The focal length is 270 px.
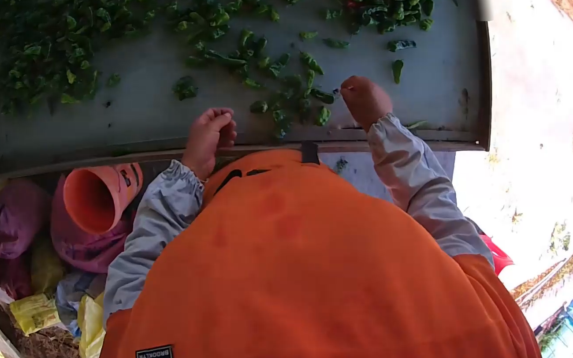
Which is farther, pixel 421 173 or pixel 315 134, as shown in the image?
pixel 315 134

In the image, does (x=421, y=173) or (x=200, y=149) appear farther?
(x=200, y=149)

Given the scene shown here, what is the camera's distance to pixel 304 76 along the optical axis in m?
0.529

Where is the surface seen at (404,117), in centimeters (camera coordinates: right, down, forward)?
(27.7, -14.7, 58.5)

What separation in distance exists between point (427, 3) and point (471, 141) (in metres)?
0.392

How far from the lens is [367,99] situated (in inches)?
17.44

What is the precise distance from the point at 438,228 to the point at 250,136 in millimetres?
395

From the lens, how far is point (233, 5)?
46.9 centimetres

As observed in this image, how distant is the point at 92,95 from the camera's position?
49.1cm

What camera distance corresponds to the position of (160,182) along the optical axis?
0.396 m

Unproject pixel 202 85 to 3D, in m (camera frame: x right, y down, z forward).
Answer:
(-0.174, -0.193, 0.518)

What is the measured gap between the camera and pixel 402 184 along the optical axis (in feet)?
1.223

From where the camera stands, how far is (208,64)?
1.654 feet

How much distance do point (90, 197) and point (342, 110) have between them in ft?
3.089

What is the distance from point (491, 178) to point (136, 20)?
8.010 ft

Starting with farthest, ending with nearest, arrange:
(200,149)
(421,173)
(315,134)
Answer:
1. (315,134)
2. (200,149)
3. (421,173)

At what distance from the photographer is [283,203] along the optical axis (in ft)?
0.851

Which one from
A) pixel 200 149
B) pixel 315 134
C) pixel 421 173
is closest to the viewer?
pixel 421 173

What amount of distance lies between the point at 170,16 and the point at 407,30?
20.85 inches

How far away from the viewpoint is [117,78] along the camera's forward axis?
489 millimetres

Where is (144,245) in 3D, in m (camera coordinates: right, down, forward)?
(-0.197, 0.091, 0.331)

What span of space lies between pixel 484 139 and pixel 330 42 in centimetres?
51.8
